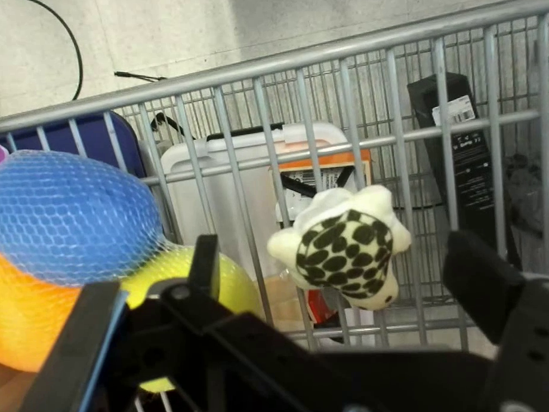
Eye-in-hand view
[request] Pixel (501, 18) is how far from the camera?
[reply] 0.187 metres
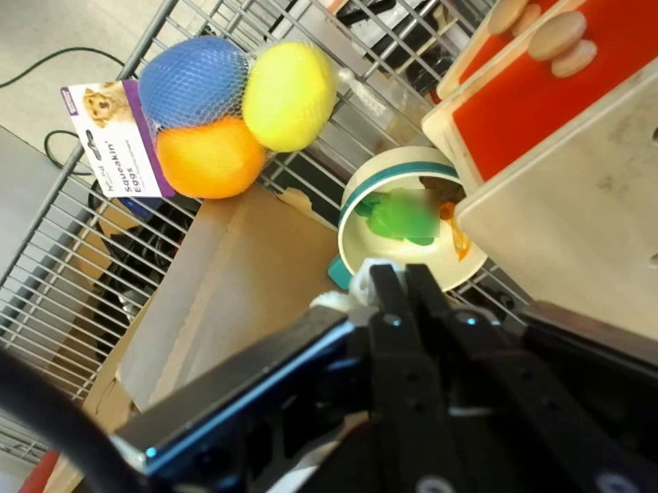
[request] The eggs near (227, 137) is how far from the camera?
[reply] 0.370 metres
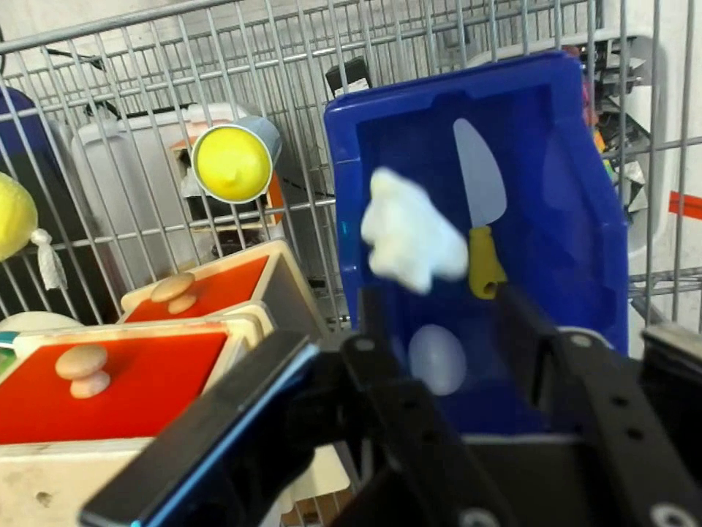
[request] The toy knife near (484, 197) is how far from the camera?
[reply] 0.367 metres
